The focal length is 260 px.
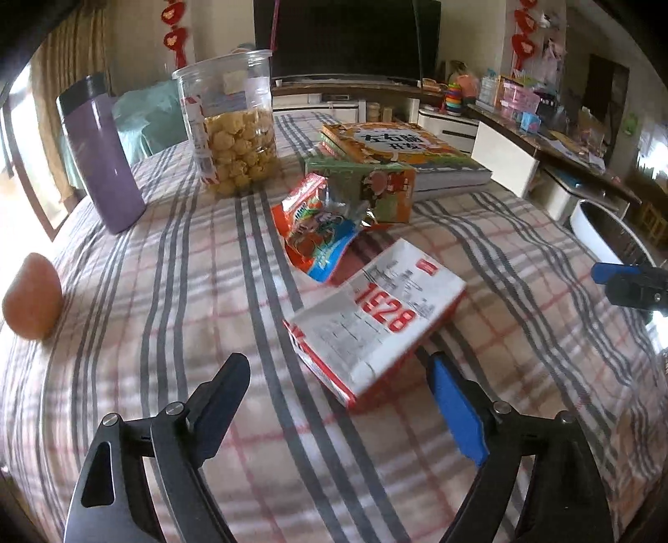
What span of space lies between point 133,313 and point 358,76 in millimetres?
1794

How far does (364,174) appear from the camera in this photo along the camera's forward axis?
0.520 ft

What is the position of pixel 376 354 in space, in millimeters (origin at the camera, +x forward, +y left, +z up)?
(82, -13, -22)

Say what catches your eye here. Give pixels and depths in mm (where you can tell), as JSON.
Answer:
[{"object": "small green-orange box", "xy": [376, 187], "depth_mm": 165}, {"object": "checked-cloth counter", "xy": [175, 317], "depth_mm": 124}, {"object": "purple flask", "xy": [100, 154]}, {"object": "white-and-red carton", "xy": [376, 317], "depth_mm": 92}]

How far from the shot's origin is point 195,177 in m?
0.244

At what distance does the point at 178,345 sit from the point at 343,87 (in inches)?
65.48

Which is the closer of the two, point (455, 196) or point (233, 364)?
point (233, 364)

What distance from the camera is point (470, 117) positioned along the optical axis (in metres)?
1.223

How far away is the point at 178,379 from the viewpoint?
10.1 centimetres

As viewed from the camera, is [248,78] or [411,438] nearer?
[411,438]

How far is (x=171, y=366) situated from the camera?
0.105 meters

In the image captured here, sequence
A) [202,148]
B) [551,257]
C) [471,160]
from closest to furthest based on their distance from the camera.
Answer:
[551,257] → [202,148] → [471,160]

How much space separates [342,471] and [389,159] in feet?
0.704

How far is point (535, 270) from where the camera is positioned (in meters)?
0.141

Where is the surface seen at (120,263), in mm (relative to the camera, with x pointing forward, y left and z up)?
(156, 180, 19)

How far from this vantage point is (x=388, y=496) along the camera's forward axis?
7.3 cm

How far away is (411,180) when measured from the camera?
0.165 metres

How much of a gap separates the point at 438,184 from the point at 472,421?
0.199 metres
